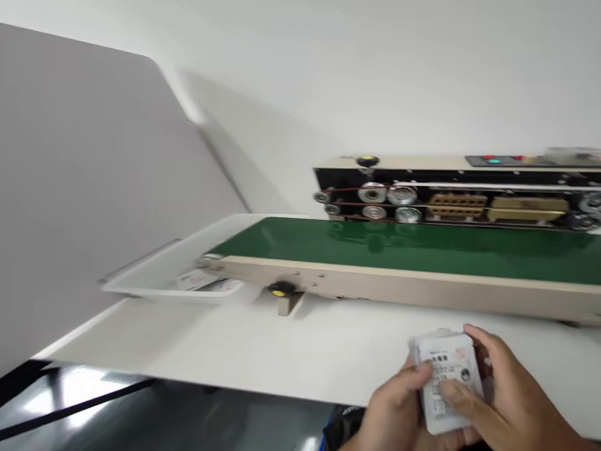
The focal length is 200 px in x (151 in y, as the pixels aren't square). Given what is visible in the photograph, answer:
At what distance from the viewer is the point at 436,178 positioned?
29.1cm

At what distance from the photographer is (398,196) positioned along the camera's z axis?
307mm

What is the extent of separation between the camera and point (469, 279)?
0.18 m

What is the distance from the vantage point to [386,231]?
38.1 centimetres

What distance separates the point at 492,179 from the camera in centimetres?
24.1

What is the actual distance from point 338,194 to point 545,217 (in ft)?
1.26

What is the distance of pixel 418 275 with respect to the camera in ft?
0.70

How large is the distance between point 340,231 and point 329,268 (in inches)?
6.74

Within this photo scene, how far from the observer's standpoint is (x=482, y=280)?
0.17 metres

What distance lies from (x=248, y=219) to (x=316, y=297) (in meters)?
0.33

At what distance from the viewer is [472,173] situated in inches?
9.98

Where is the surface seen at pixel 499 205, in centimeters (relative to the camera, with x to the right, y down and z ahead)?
(30.5, -4.4, 22.8)

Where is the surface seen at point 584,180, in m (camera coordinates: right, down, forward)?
(0.416, -0.096, 0.160)

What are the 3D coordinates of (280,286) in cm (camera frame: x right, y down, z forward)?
(-2.6, 11.9, 33.7)

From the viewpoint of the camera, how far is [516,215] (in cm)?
22.2
